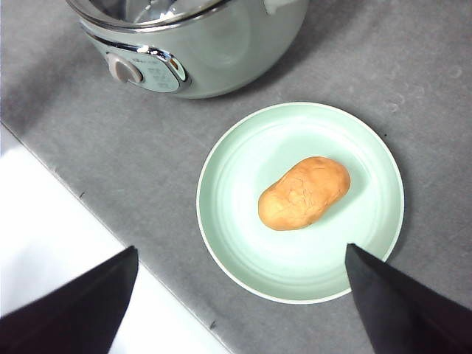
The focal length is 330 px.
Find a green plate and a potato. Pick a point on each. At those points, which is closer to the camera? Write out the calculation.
Green plate: pixel (289, 267), depth ≈ 32.9 cm
Potato: pixel (317, 182), depth ≈ 29.6 cm
Compare the depths: 29.6 < 32.9
Answer: potato
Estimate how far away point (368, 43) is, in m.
0.380
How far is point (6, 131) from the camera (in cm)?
46.2
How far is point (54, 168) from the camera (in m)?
0.429
